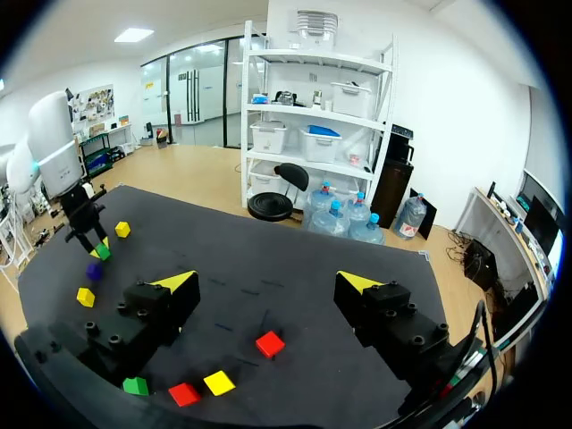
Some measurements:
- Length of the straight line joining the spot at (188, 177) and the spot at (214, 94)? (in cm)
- About 181.6 cm
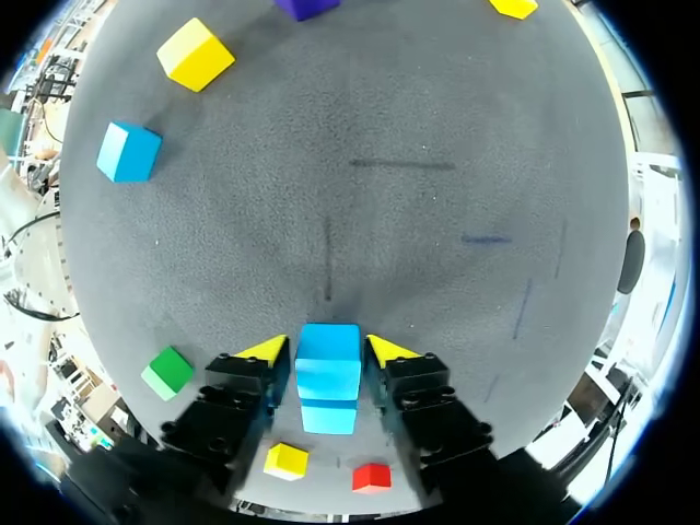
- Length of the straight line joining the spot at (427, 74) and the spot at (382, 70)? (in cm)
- About 2.4 cm
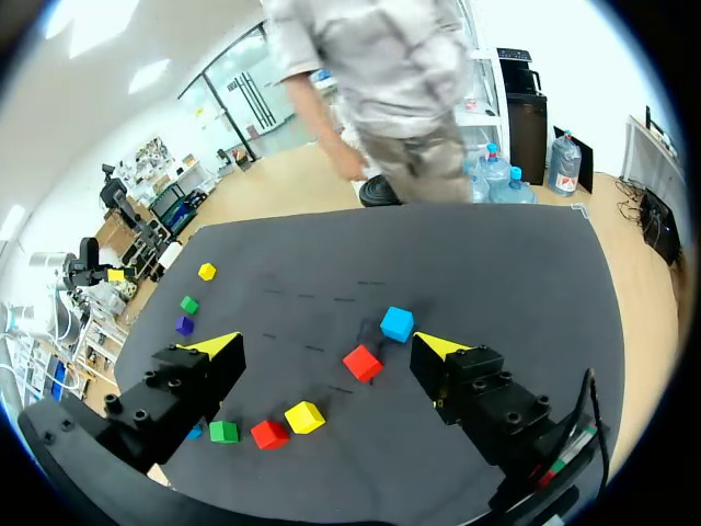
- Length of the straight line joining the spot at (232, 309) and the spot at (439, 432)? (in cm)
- About 40.9 cm
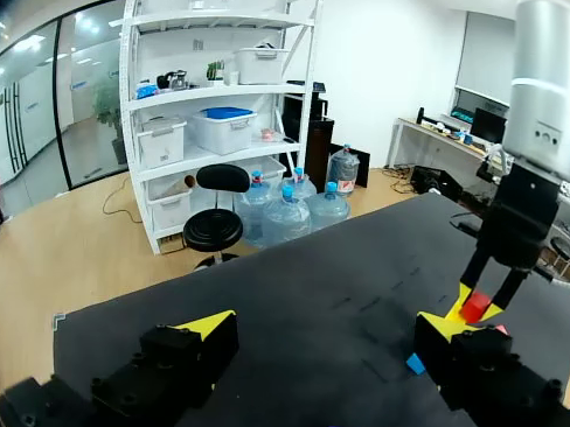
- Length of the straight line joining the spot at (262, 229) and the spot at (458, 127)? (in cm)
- About 246.7 cm
